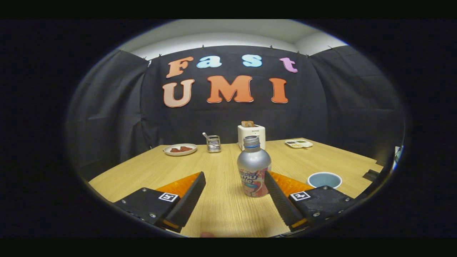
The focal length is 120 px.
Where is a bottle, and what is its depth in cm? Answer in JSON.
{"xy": [253, 167], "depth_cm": 20.5}
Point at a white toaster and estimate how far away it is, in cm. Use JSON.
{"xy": [250, 131], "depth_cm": 57.3}
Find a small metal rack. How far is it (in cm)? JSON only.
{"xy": [213, 143], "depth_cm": 63.4}
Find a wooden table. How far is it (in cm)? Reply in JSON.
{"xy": [221, 210], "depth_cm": 19.0}
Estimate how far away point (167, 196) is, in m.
0.076
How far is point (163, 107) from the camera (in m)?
0.814
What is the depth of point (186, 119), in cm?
82.9
